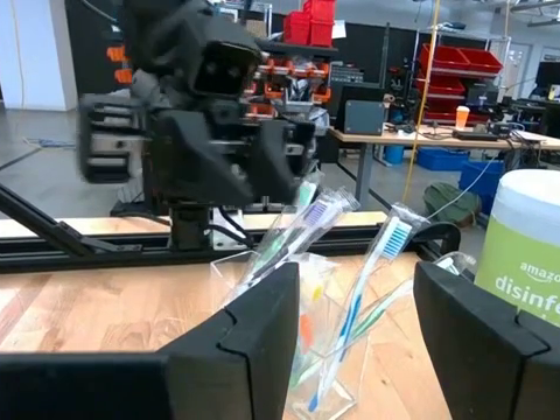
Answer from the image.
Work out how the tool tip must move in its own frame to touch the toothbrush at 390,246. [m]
0.039 metres right / 0.063 metres down / 0.149 metres forward
